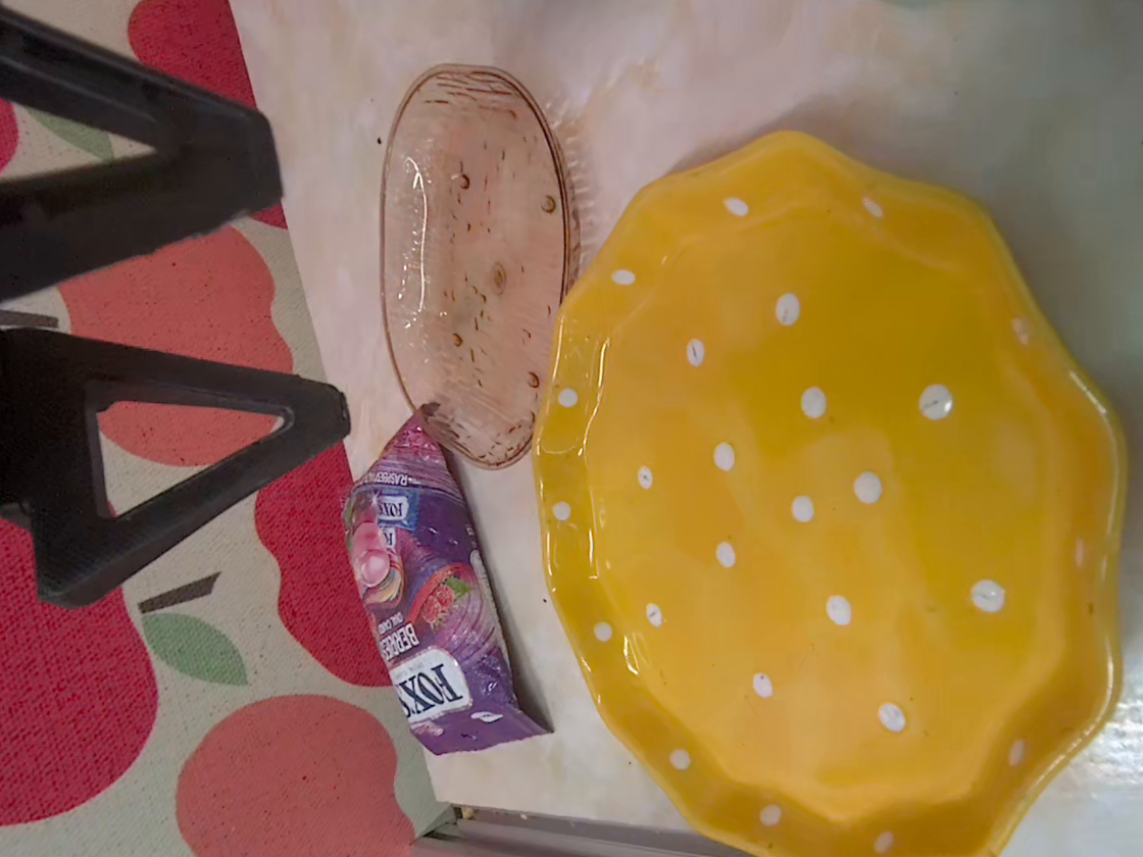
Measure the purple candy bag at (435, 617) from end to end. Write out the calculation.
Real span ≈ 15.7 cm
Endpoints: (380, 455), (481, 748)
Apparent span = sqrt((481 - 380)^2 + (748 - 455)^2) = 310 px
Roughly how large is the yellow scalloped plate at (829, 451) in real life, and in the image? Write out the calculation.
Real span ≈ 18.5 cm
Endpoints: (630, 204), (1019, 820)
Apparent span = sqrt((1019 - 630)^2 + (820 - 204)^2) = 729 px
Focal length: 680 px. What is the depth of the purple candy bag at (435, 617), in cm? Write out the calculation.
Depth = focal length * real span / apparent span = 680 * 15.7 / 310 = 34.4 cm
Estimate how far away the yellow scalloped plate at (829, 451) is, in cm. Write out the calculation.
Depth = focal length * real span / apparent span = 680 * 18.5 / 729 = 17.3 cm
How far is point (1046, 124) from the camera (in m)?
0.149
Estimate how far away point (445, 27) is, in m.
0.298
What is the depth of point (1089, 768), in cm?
16.6
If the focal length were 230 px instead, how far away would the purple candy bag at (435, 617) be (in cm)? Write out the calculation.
Depth = focal length * real span / apparent span = 230 * 15.7 / 310 = 11.6 cm
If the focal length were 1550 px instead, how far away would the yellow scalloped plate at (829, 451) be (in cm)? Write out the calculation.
Depth = focal length * real span / apparent span = 1550 * 18.5 / 729 = 39.3 cm
